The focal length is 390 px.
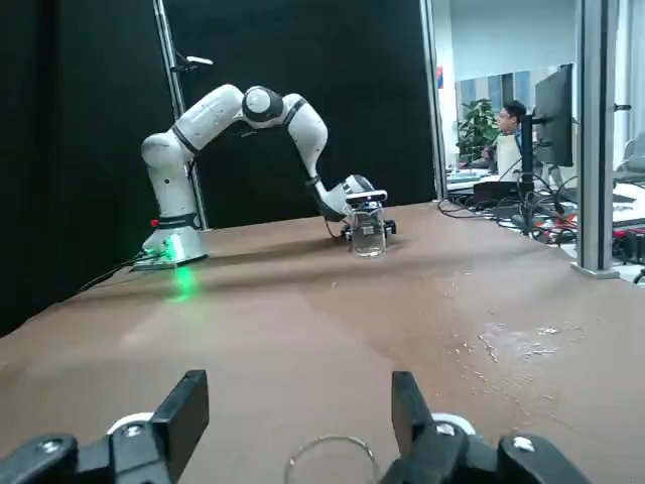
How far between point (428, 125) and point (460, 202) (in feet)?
1.342

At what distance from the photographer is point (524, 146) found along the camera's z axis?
1522 millimetres

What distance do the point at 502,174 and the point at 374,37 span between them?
0.874 meters

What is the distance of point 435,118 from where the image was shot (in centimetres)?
177.0

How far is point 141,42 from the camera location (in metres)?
1.564

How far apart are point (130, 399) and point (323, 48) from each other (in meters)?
1.642

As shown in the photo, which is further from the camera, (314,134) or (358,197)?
(314,134)

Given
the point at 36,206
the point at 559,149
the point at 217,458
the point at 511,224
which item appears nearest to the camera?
the point at 217,458

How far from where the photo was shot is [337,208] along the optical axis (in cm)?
116.7

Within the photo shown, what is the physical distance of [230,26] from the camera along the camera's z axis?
1.723m

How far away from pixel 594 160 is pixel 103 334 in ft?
3.000

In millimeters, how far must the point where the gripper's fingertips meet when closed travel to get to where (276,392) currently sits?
327

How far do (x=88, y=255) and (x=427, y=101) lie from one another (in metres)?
1.479

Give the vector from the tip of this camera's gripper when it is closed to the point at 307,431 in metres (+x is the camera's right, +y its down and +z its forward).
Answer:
(-0.007, 0.130, 0.228)

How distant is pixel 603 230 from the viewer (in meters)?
0.665

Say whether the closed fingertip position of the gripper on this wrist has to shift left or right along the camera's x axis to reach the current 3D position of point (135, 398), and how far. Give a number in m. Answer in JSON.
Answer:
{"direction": "left", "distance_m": 0.226}

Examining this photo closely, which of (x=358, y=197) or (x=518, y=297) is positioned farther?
(x=358, y=197)

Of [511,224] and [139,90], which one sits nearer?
[511,224]

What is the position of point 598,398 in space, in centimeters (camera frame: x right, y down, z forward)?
(26.3, 14.9, 37.1)

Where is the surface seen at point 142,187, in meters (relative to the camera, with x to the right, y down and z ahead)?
(-0.665, -0.208, 1.427)

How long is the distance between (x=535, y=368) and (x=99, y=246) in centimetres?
116.4

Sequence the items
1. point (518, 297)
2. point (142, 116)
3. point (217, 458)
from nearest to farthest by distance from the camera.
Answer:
point (217, 458) → point (518, 297) → point (142, 116)

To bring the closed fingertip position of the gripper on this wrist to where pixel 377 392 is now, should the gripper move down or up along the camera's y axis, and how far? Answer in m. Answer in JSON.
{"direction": "down", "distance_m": 0.110}

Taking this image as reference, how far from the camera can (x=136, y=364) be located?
0.577 m

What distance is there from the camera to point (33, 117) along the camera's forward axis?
0.983m

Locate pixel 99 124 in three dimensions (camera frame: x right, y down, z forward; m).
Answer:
(-0.715, -0.379, 1.233)

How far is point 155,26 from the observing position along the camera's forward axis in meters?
1.704
